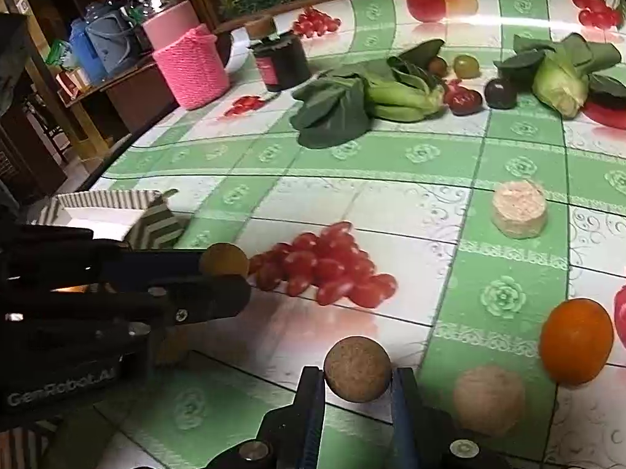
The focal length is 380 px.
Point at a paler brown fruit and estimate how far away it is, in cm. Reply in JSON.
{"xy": [357, 370], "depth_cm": 11.7}
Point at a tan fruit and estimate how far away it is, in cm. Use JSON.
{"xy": [489, 399], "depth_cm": 11.9}
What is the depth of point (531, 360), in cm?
14.2
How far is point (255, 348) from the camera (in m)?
0.178
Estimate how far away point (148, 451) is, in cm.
15.2
